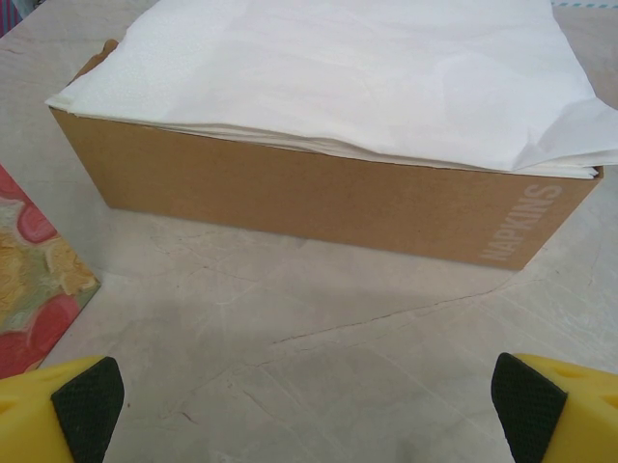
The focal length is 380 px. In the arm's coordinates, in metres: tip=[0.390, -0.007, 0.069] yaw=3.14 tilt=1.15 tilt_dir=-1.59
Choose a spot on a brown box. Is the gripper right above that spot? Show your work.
Brown box: at (468, 216)
Going straight down, the gripper lands at: (301, 425)
Gap right in the image ≈ 0.064 m
Gap up in the image ≈ 0.067 m
Image right, in the arm's axes = (cos(yaw), sin(yaw)) = (cos(3.14), sin(3.14)) = (-1.000, 0.002)
Image up, in the arm's axes = (-sin(yaw), cos(yaw)) = (-0.002, -1.000)
Move = gap right × image right + gap up × image up = 0.064 × (-1.000, 0.002) + 0.067 × (-0.002, -1.000) = (-0.064, -0.067) m
Target = tip + move = (0.390, -0.007) + (-0.064, -0.067) = (0.326, -0.074) m
Distance to move = √((-0.064)² + (-0.067)²) = 0.093 m
Lined up (within 0.02 m)? 0.093 ≥ 0.02, so no
